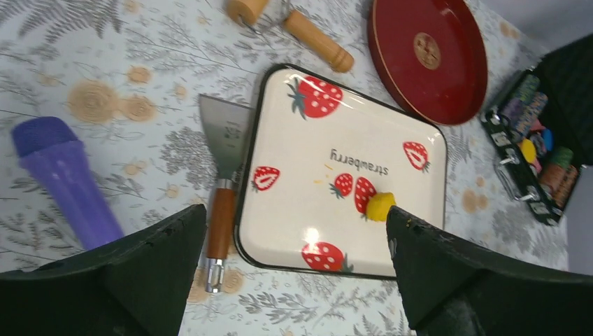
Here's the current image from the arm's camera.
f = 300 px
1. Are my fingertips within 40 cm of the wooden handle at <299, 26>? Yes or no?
yes
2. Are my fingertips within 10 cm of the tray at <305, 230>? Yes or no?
no
